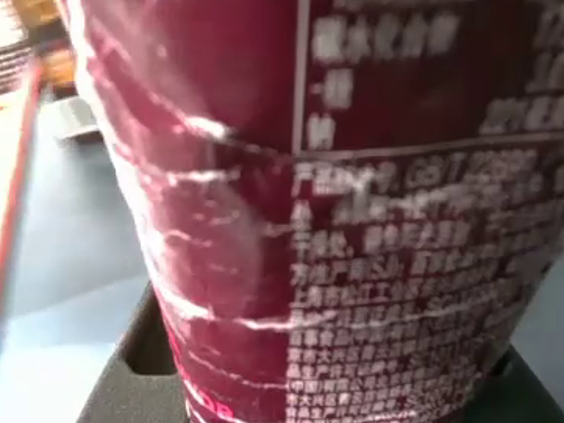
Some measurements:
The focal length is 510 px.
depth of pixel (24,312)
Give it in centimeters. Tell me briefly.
In this image, the depth of pixel (24,312) is roughly 27.1 cm.

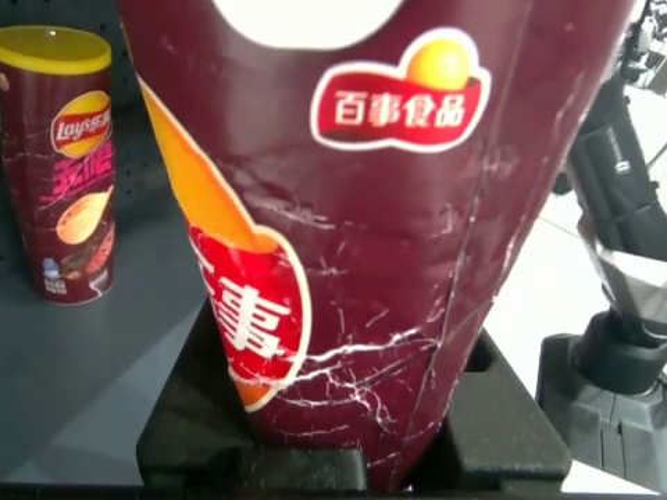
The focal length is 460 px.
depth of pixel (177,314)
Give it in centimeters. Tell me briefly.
In this image, the depth of pixel (177,314) is roughly 39.2 cm.

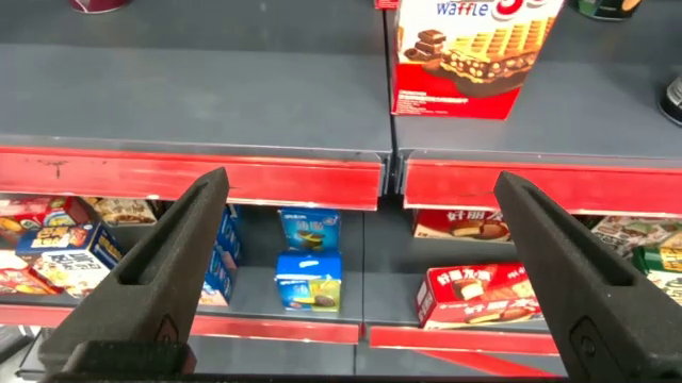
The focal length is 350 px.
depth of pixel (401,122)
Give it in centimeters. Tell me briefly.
In this image, the depth of pixel (401,122) is roughly 27.8 cm.

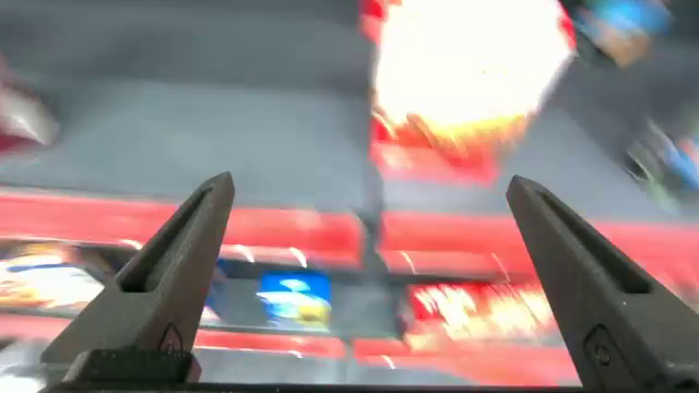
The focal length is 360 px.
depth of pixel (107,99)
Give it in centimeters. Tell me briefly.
In this image, the depth of pixel (107,99) is roughly 35.0 cm.

